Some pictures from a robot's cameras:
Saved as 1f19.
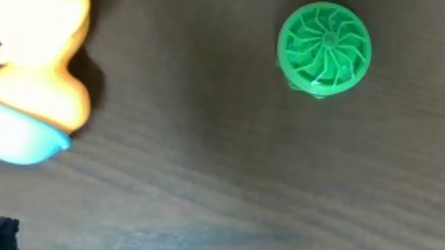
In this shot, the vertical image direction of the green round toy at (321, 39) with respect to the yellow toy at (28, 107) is up.
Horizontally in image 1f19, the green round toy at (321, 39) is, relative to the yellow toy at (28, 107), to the right.
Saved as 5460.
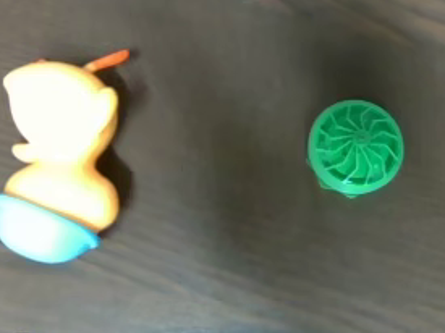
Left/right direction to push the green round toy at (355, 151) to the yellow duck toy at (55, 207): left.
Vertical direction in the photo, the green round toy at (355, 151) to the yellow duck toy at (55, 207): down.
